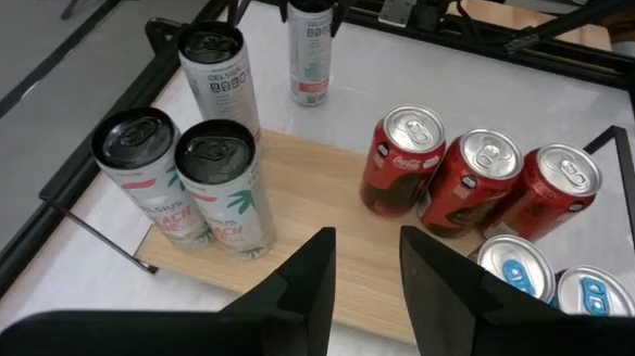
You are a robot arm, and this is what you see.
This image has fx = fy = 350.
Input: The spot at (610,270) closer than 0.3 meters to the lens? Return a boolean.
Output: false
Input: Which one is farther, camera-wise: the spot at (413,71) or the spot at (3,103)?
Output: The spot at (3,103).
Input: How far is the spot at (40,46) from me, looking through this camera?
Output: The spot at (40,46) sits about 1.824 meters away.
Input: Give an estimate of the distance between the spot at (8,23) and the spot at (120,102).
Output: roughly 2.067 meters
